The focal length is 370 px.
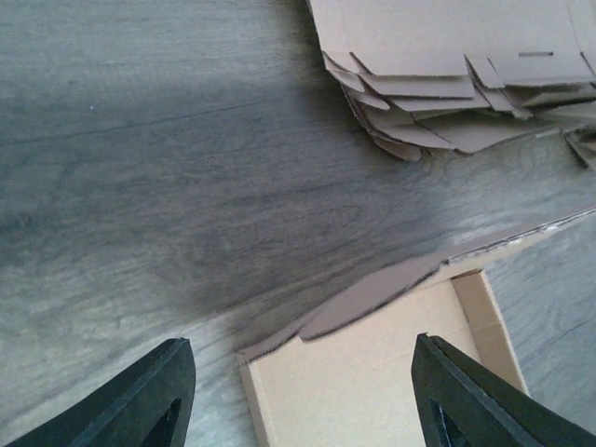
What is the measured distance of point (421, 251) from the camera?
0.313 meters

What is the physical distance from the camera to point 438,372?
7.7 centimetres

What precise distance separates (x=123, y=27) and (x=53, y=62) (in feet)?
0.182

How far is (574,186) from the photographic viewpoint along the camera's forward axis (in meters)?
0.432

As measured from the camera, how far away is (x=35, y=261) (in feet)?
0.661

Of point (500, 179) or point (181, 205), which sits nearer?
point (181, 205)

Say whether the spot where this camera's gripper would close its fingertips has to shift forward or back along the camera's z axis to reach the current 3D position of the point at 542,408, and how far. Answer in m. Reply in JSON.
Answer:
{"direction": "back", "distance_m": 0.036}

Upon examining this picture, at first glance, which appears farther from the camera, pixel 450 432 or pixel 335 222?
pixel 335 222

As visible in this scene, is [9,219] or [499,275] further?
[499,275]

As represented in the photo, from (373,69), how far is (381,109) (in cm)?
3.3

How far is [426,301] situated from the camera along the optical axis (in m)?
0.301

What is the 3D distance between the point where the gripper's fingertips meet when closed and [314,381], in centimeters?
16.7

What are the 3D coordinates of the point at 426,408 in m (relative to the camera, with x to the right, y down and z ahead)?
(0.029, 0.042, 0.084)

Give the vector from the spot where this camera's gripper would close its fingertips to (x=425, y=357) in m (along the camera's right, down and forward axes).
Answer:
(0.028, -0.004, -0.010)

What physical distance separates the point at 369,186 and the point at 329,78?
0.104 metres

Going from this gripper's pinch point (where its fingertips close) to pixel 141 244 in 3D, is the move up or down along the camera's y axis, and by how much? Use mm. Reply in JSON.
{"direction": "up", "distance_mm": 24}

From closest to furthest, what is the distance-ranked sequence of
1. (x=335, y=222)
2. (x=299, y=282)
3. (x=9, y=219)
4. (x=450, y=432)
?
(x=450, y=432)
(x=9, y=219)
(x=299, y=282)
(x=335, y=222)

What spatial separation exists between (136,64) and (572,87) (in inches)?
14.84

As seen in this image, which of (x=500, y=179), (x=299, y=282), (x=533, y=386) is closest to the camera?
(x=299, y=282)

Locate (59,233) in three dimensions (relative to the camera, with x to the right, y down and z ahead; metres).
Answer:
(-0.141, 0.004, 0.210)

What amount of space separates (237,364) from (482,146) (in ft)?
0.911

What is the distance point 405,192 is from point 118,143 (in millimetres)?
230

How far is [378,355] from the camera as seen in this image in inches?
10.65

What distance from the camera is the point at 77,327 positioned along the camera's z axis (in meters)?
0.201

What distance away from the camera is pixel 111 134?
0.236 metres

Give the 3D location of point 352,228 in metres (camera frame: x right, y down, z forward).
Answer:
(0.040, 0.002, 0.291)

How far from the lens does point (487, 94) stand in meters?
0.344
